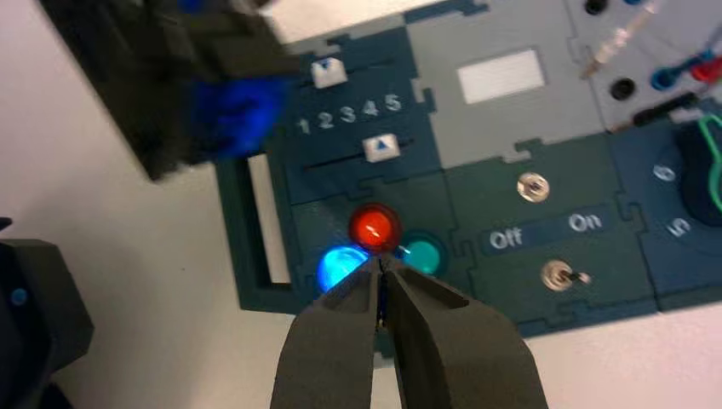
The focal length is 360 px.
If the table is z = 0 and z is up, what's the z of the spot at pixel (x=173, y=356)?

Approx. 0.0 cm

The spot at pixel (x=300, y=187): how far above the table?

Approx. 8.5 cm

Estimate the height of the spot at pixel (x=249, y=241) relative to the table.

Approx. 8.3 cm

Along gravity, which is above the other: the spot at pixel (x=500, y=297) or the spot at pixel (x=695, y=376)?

The spot at pixel (x=500, y=297)

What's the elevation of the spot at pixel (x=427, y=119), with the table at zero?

Approx. 8.4 cm

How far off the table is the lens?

Approx. 30.9 cm

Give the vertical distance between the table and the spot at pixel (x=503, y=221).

Approx. 8.4 cm

